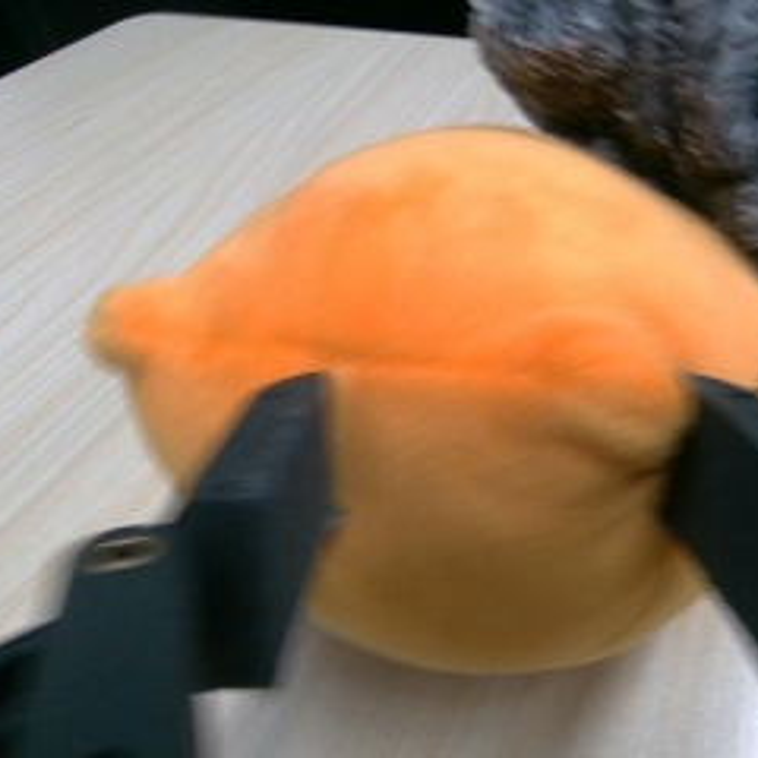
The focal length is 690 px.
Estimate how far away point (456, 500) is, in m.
0.09
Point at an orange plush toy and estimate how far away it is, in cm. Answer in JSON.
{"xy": [506, 295], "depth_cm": 9.0}
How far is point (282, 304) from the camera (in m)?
0.10
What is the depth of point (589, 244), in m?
0.10
